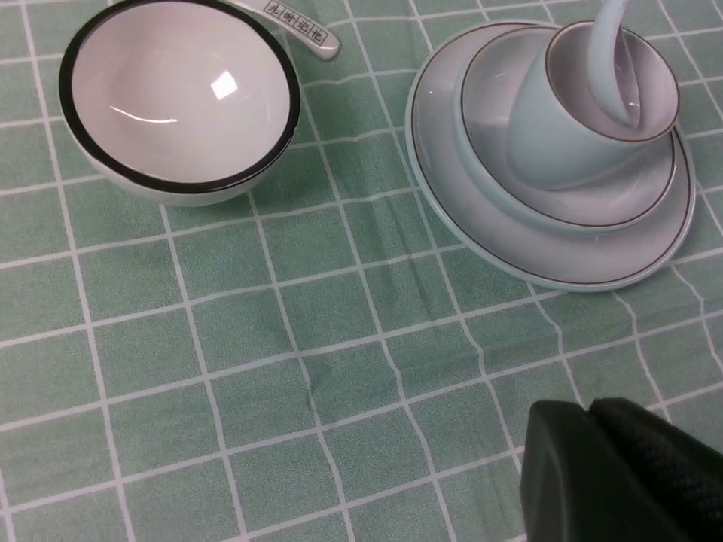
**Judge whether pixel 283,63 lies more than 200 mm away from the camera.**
Yes.

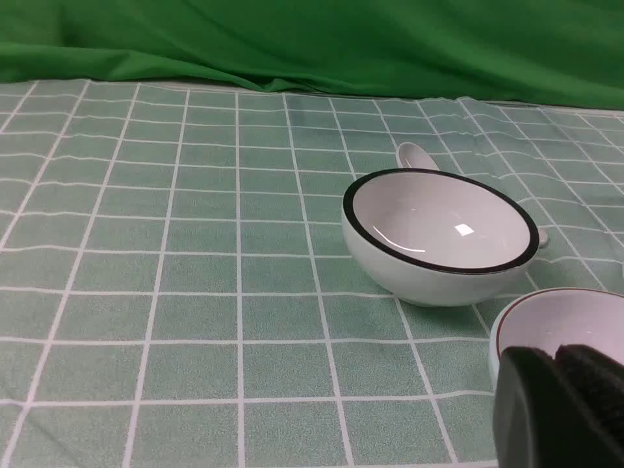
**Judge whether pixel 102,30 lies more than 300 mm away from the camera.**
Yes.

